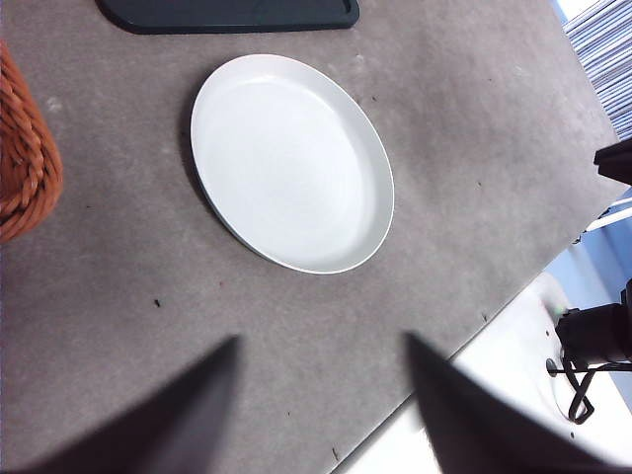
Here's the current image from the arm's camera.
Q: Is the white plate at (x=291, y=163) located at the right of the gripper, in this picture?
A: no
Q: What depth would a depth sensor at the camera report for the white plate? Use millimetres. Roughly is fine.
A: 365
